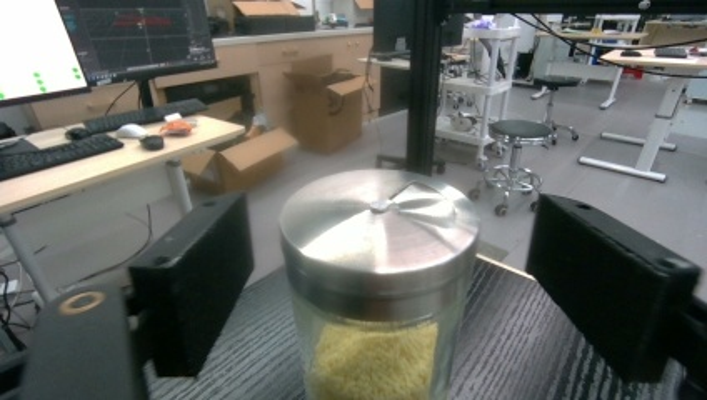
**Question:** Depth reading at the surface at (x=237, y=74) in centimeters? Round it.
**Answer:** Roughly 236 cm.

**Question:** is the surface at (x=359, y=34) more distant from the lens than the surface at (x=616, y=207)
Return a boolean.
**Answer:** True

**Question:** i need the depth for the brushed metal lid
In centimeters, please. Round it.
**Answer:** Roughly 8 cm.

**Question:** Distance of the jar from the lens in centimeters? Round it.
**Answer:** Roughly 8 cm.

